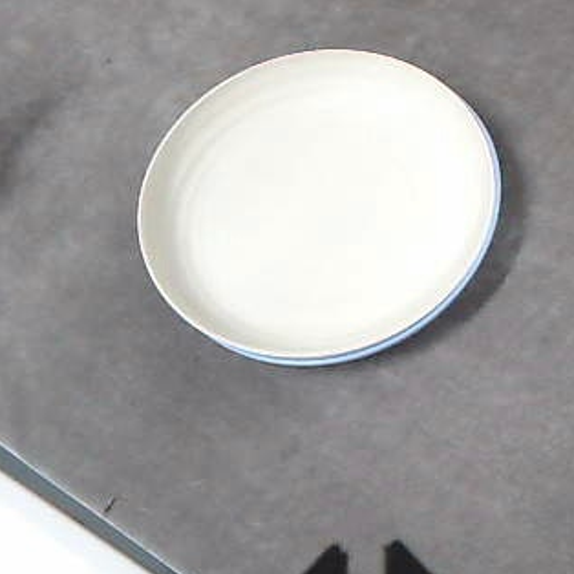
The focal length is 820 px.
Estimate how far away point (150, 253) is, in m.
0.477
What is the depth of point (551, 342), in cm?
42.7
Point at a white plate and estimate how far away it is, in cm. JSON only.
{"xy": [317, 212], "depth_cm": 48.3}
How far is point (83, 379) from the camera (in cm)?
48.6
